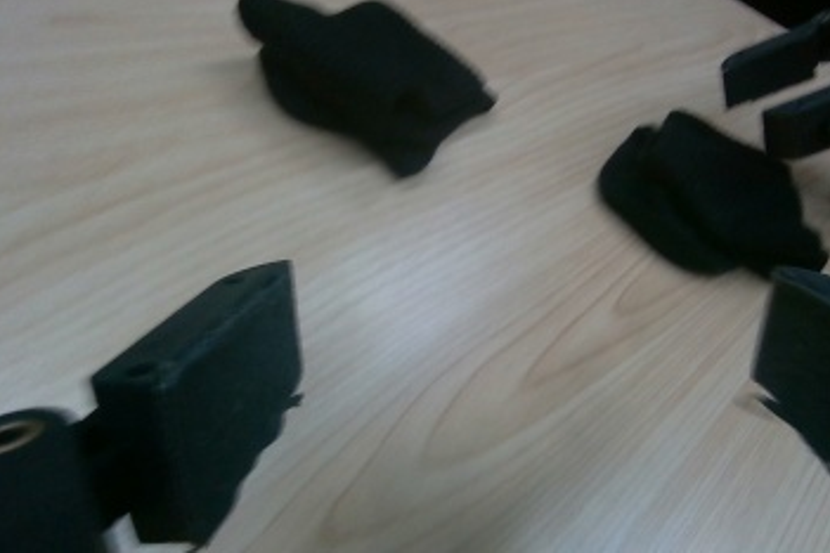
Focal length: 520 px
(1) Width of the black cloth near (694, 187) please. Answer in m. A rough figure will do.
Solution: around 0.10 meters
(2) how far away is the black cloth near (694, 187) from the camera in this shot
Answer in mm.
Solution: around 210 millimeters
